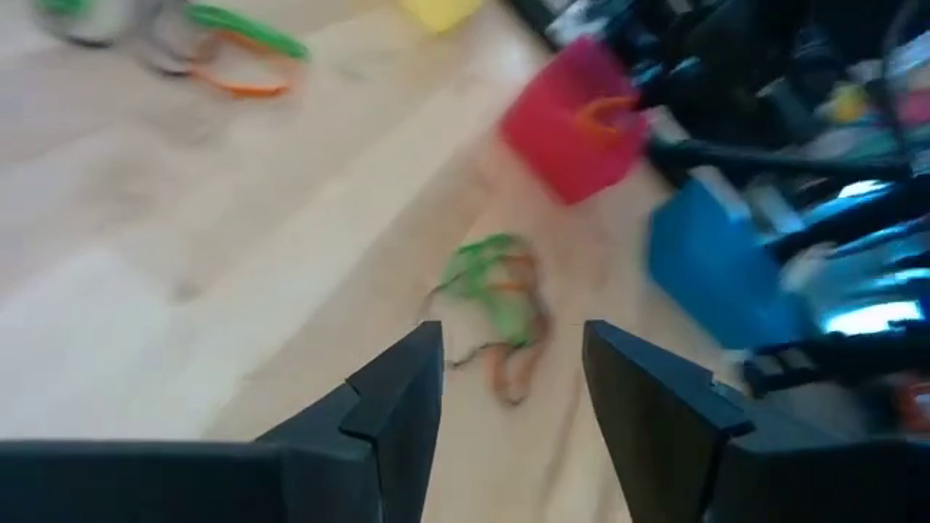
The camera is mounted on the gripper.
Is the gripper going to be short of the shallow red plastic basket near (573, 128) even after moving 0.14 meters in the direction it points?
yes

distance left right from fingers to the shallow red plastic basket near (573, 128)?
right 8.0 centimeters

